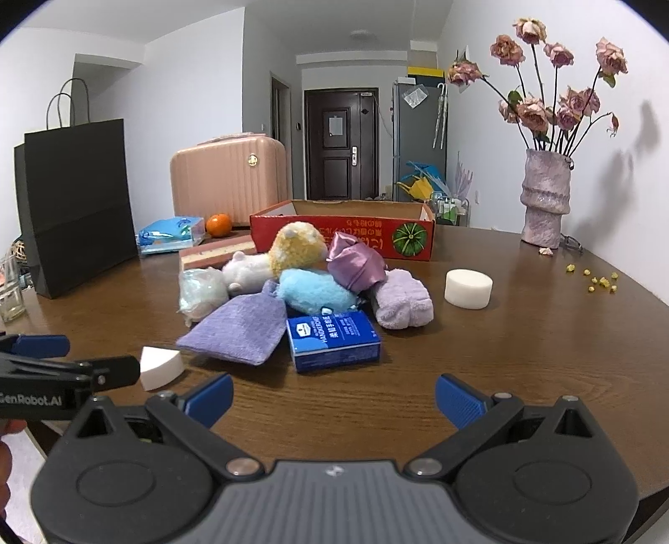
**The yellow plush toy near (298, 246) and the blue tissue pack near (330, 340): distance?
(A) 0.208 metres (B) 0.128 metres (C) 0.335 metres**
(B) 0.128 metres

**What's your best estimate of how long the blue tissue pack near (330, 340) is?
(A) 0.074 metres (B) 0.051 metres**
(A) 0.074 metres

